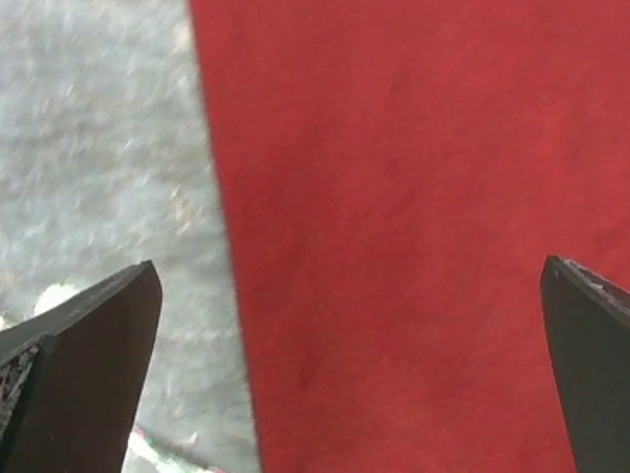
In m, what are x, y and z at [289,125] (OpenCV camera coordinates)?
(-0.015, -0.065, 0.392)

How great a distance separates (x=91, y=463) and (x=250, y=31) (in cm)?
31.7

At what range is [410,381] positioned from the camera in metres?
0.400

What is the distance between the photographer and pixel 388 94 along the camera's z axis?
408mm

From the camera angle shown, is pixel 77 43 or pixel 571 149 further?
pixel 571 149

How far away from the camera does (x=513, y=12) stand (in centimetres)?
43.5

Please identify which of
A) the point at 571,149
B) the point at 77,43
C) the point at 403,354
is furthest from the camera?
the point at 571,149

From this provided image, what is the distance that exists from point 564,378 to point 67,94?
12.29 inches

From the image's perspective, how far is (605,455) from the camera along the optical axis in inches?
4.40

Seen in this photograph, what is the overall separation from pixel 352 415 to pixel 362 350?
0.037 metres

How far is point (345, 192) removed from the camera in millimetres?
398

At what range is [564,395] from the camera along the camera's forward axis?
13.4 cm

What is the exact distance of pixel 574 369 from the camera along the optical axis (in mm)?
126

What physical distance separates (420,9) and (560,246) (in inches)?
7.05

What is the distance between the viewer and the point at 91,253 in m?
0.361

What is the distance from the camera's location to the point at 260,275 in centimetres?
38.2

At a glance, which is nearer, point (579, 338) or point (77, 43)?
point (579, 338)

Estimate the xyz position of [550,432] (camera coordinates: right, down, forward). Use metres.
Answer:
(0.149, 0.124, 0.421)

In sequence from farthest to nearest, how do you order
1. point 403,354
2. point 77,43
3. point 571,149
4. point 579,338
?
point 571,149 → point 403,354 → point 77,43 → point 579,338

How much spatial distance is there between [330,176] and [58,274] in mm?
157

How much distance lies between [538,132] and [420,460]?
0.722 ft

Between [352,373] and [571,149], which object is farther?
[571,149]

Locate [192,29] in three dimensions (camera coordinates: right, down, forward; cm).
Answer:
(-7.0, -11.9, 38.3)
